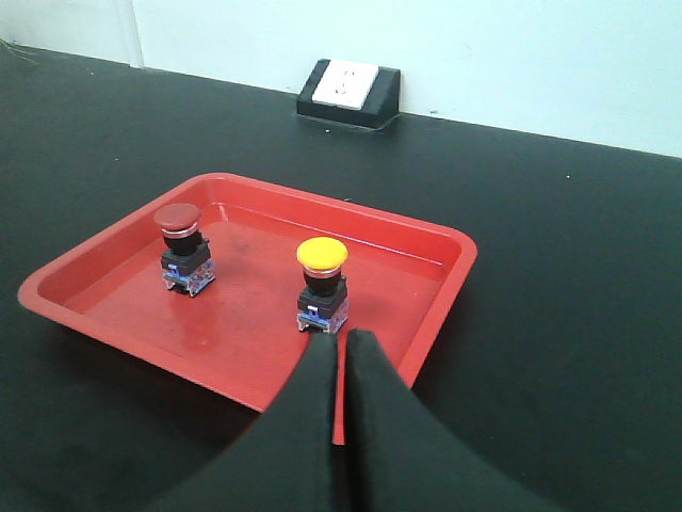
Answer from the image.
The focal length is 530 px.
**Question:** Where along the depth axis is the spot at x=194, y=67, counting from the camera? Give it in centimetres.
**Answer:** About 103.9 centimetres

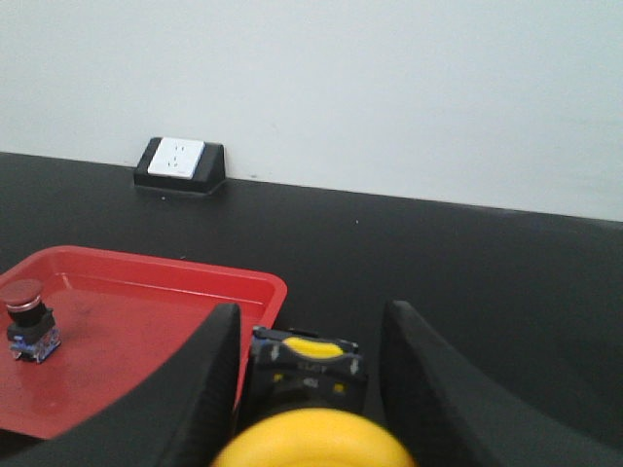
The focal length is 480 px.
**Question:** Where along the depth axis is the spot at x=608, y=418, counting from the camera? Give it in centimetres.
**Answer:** About 44.7 centimetres

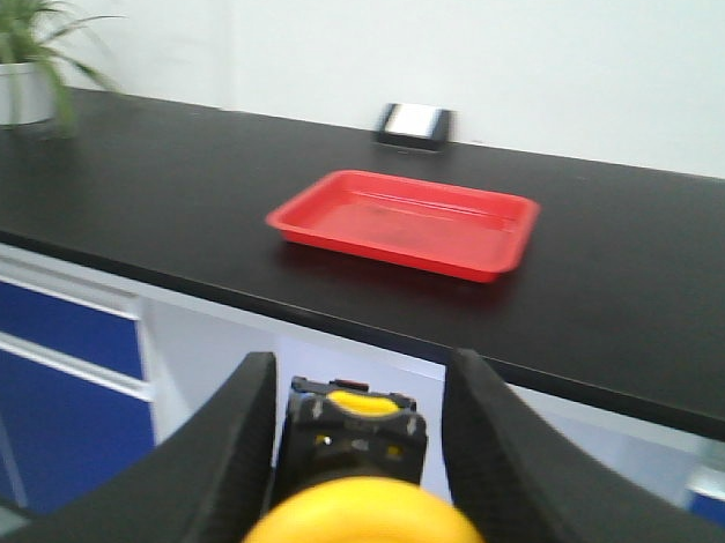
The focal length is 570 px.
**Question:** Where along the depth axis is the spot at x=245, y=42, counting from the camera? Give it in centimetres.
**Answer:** About 136.6 centimetres

